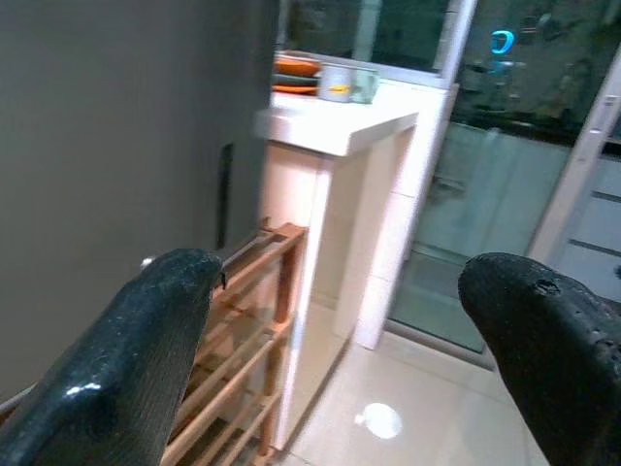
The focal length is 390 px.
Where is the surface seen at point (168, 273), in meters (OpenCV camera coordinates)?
(-0.027, 0.008, 0.076)

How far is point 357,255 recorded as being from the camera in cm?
92.6

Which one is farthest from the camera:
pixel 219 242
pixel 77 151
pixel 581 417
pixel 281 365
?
pixel 281 365

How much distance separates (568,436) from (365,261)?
38.20 inches

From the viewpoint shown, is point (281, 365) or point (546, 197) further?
point (546, 197)

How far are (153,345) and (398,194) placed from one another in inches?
40.57

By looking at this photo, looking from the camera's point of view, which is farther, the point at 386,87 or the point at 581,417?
the point at 386,87

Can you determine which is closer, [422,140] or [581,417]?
[581,417]

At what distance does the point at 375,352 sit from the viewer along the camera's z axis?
1237 millimetres

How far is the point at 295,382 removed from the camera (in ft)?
2.547

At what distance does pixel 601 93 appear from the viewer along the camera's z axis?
93.3 cm

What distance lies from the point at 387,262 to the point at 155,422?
1.097m

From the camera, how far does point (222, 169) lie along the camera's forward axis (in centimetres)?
39.3

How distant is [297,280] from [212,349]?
174 millimetres

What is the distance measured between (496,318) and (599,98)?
1.124 meters

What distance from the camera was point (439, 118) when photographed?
97.0cm

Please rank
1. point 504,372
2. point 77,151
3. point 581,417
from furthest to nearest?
point 77,151 > point 504,372 > point 581,417

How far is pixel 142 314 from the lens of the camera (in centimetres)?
6.4

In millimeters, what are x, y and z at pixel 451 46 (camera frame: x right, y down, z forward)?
(340, -437, 931)

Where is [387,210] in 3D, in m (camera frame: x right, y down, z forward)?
(0.214, -0.054, 1.074)

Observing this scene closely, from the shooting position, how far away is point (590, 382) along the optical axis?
0.062 m

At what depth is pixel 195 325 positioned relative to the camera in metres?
0.082

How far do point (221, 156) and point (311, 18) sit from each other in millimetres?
878
